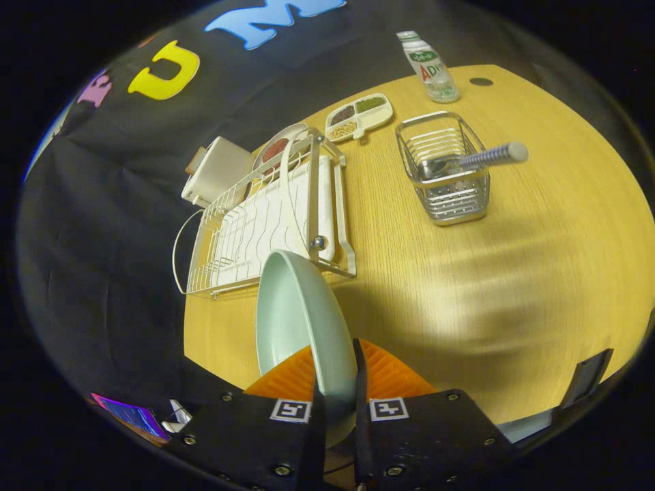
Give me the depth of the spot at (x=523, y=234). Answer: approx. 17.2 centimeters
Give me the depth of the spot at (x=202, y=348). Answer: approx. 49.0 centimeters
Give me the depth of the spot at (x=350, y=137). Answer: approx. 40.7 centimeters
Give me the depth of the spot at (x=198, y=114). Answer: approx. 57.5 centimeters
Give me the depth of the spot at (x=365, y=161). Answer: approx. 36.2 centimeters
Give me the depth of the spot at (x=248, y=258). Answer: approx. 43.5 centimeters
